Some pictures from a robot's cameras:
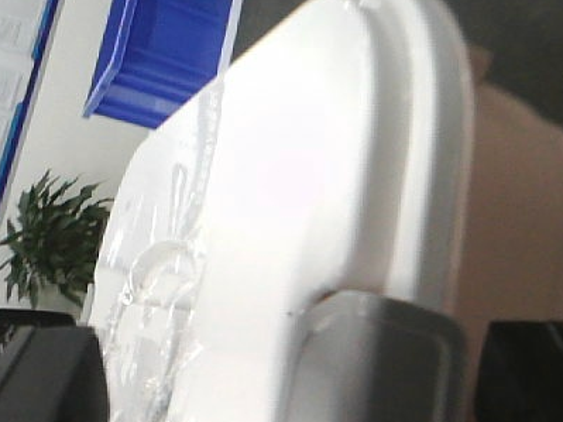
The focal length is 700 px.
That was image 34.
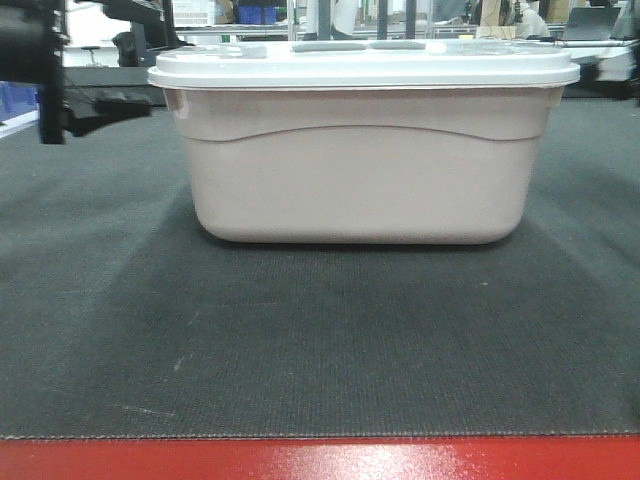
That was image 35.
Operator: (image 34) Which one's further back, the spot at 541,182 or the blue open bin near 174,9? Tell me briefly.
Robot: The blue open bin near 174,9 lies farther out.
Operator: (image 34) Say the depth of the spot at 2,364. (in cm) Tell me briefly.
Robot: 9.5 cm or so.
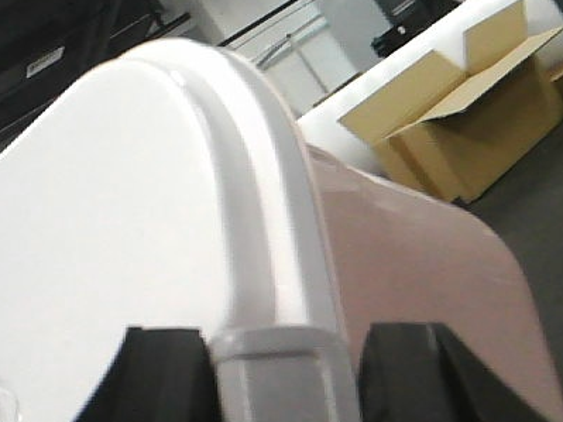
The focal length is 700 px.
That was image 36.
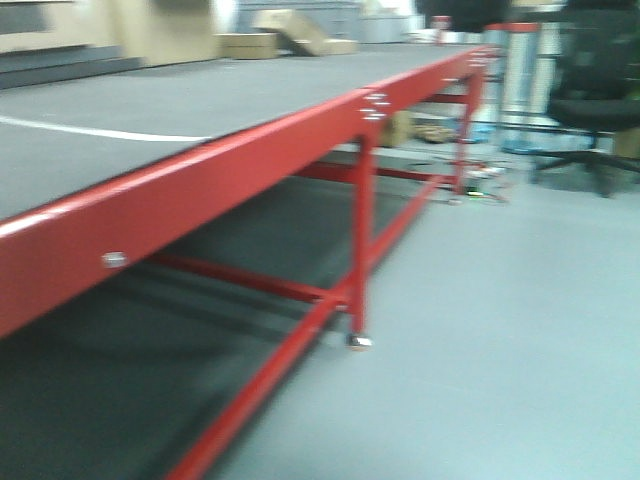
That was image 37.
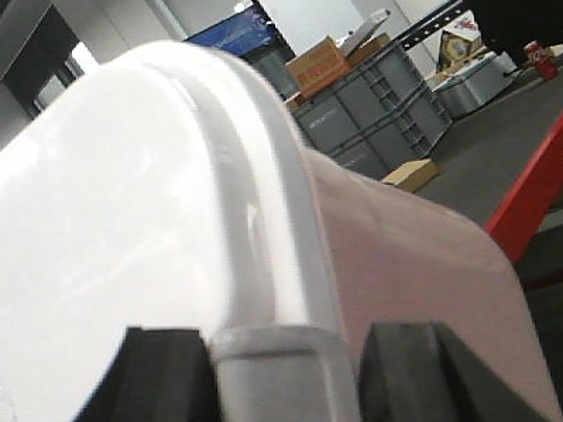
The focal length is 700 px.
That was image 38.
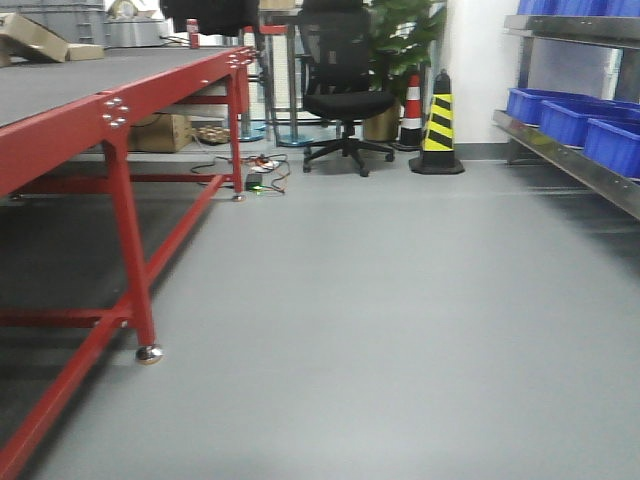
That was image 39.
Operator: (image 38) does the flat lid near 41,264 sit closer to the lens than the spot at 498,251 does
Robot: yes
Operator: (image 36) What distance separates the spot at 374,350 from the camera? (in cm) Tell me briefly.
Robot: Roughly 10.0 cm from the viewpoint.
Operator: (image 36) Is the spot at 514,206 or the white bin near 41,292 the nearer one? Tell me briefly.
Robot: Closer: the white bin near 41,292
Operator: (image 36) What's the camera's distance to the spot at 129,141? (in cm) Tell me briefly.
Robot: 14.1 cm.
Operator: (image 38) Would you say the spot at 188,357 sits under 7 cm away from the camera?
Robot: no
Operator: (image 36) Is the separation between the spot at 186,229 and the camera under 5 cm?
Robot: no
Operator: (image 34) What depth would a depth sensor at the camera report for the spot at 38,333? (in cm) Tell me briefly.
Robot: Roughly 10.2 cm.
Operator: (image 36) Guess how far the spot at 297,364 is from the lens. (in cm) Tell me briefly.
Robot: About 10.2 cm.
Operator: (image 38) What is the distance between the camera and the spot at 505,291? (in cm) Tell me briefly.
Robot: It's roughly 26.9 cm from the lens.
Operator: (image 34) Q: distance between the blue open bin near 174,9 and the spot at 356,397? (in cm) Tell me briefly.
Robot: About 83.5 cm.
